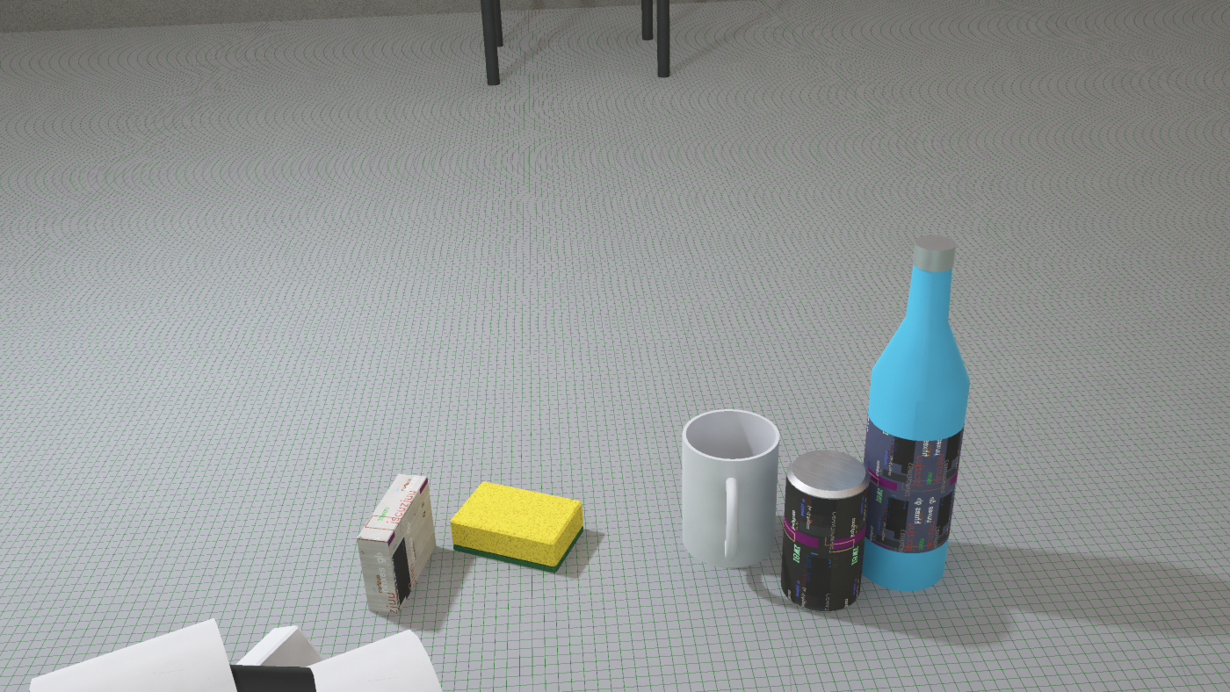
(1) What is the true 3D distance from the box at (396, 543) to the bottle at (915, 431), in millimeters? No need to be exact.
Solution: 428 mm
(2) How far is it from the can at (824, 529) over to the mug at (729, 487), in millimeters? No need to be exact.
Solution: 86 mm
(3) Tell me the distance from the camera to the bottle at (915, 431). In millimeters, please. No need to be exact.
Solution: 866 mm
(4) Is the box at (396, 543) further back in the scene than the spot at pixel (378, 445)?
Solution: No
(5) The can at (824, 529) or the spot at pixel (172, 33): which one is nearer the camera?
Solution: The can at (824, 529)
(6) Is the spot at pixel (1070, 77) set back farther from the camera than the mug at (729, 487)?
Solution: Yes
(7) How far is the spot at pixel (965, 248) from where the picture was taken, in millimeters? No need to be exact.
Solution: 1581 mm
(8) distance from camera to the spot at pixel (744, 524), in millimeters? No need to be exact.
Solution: 951 mm
